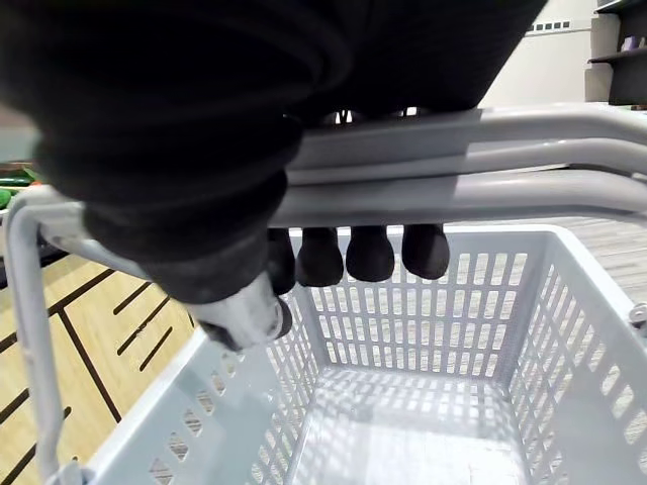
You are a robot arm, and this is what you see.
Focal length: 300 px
(1) Is the basket at (403, 304) or the spot at pixel (618, 374) the nearer one?
Solution: the spot at pixel (618, 374)
(2) What's the range from the camera to the spot at pixel (54, 220)?
Solution: 9.6 centimetres
(3) Which is further off, the spot at pixel (334, 333) or the spot at pixel (56, 302)?
Solution: the spot at pixel (56, 302)
(4) Can you tell me which is farther away, the spot at pixel (49, 193) or the spot at pixel (372, 292)?
Solution: the spot at pixel (372, 292)
(5) Is the separation between the spot at pixel (564, 245) and the camera under 30 centimetres? (Y/N)
Solution: Y
